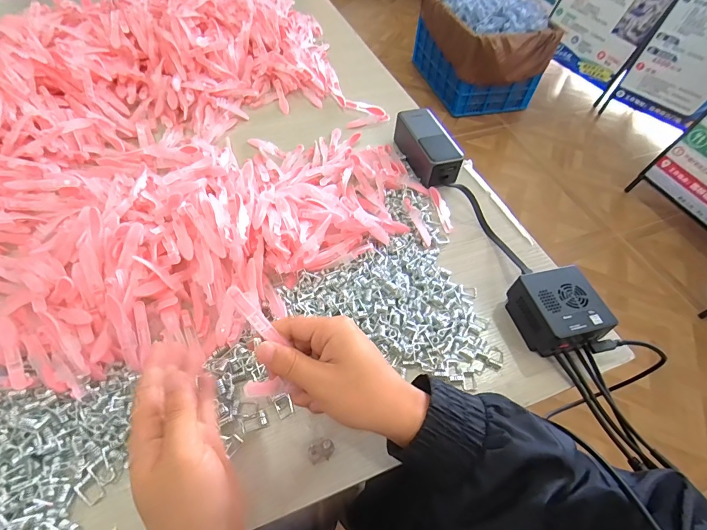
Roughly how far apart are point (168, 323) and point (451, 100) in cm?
186.0

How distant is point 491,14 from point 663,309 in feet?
4.572

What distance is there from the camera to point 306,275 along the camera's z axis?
1.411 ft

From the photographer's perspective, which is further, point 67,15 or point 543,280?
point 67,15

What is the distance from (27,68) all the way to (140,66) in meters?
0.159

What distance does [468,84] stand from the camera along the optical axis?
1754 mm

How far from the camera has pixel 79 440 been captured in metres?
0.319

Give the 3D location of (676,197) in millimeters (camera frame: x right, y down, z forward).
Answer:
(1341, -280, 1546)

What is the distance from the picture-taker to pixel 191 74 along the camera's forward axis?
0.632 m

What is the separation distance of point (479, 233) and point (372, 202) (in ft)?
0.491

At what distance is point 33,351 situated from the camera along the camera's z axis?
0.354m

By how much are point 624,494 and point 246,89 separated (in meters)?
0.710

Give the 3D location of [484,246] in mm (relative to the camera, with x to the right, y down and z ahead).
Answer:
(171, -25, 486)

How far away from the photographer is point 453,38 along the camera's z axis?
1.688 metres

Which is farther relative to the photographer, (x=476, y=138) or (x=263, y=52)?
(x=476, y=138)

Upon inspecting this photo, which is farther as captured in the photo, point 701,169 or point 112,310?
point 701,169

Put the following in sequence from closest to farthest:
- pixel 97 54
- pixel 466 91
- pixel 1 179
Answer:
1. pixel 1 179
2. pixel 97 54
3. pixel 466 91

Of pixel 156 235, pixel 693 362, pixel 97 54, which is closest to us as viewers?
pixel 156 235

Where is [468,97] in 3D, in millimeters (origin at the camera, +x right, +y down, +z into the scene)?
(550, -804, 1786)

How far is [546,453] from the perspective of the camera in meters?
0.267

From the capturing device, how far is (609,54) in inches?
70.21

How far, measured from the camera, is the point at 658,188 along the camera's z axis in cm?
157.8

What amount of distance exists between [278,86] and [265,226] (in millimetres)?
351
